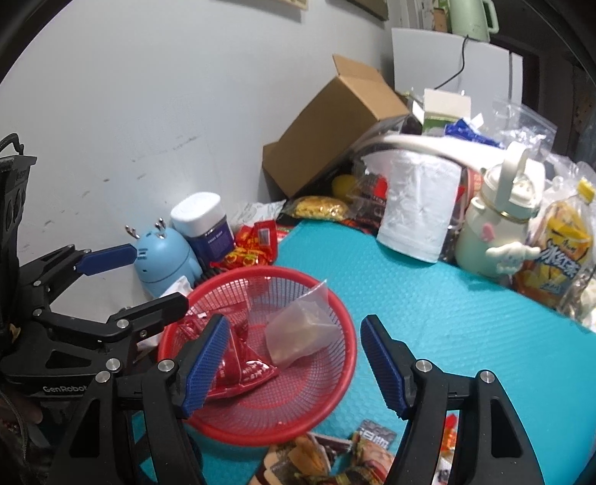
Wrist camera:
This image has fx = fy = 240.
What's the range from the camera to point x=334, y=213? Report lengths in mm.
365 millimeters

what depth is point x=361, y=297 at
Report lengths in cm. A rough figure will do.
27 centimeters

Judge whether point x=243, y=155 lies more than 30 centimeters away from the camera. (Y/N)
Y

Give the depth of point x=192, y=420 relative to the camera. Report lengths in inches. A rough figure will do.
5 inches

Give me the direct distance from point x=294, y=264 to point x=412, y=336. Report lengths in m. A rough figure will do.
0.18 meters

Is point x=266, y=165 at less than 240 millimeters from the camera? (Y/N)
N

